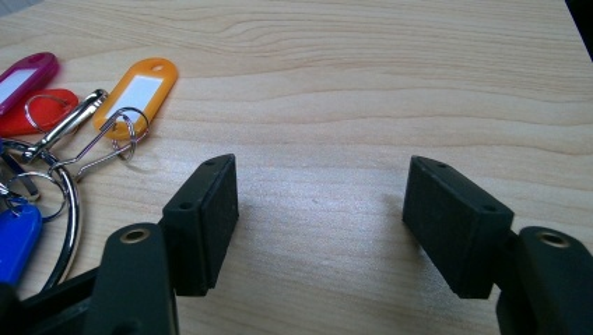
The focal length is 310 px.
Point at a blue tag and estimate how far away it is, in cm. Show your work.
Location: (18, 226)
Edge pixels: (20, 205), (20, 274)
Apparent size = 274 - 205 = 69 px
Actual size: about 2.3 cm
Distance from the camera = focal length * actual size / apparent size = 310 * 2.3 / 69 = 10.3 cm
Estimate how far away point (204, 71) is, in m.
0.141
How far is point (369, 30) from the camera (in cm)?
15.5
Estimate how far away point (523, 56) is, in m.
0.147
